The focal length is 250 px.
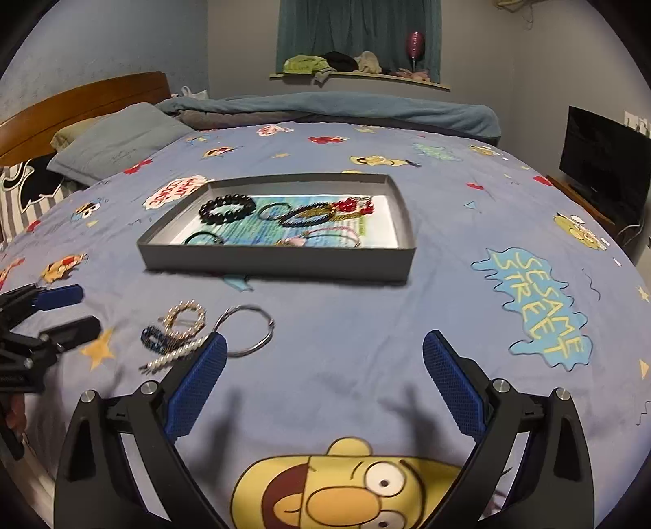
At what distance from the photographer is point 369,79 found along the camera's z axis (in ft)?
5.658

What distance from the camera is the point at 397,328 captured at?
17.4cm

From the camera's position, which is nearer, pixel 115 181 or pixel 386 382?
pixel 386 382

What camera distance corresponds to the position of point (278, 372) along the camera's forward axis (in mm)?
148

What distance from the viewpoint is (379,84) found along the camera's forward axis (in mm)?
1737

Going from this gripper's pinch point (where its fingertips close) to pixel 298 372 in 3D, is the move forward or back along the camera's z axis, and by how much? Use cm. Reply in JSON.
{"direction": "forward", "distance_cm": 1.9}

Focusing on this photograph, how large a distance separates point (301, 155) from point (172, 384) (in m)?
0.597

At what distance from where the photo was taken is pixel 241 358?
0.511 feet

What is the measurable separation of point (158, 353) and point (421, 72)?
2.690 m

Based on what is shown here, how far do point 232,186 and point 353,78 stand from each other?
2090mm

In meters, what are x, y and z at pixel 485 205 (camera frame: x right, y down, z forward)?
(0.268, -0.101, 0.340)

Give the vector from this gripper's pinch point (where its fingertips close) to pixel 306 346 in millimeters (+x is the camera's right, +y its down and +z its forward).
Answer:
(-12, 18, 35)

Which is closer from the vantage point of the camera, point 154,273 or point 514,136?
point 154,273

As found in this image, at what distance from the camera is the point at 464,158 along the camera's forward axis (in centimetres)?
58.5

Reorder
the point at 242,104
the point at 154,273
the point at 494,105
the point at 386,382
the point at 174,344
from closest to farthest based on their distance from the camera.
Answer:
1. the point at 386,382
2. the point at 174,344
3. the point at 154,273
4. the point at 242,104
5. the point at 494,105

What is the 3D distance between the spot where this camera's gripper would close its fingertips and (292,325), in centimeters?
5.6

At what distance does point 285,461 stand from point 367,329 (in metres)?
0.106

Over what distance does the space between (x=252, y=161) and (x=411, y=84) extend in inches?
78.74

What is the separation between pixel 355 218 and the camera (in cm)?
30.8

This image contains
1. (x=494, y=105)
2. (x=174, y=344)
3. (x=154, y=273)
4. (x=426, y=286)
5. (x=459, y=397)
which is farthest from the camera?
(x=494, y=105)

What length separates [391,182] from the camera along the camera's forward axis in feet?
1.062

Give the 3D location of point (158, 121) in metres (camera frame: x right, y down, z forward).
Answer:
(-0.825, -0.732, 0.903)

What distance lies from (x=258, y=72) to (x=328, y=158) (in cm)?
207.3

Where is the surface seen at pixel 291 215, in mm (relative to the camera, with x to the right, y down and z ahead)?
(-40, -68, 323)

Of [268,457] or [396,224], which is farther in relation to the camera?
[396,224]

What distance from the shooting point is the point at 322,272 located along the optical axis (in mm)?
215

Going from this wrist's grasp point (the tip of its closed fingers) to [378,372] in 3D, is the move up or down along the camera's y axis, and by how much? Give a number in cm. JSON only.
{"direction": "down", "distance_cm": 3.1}
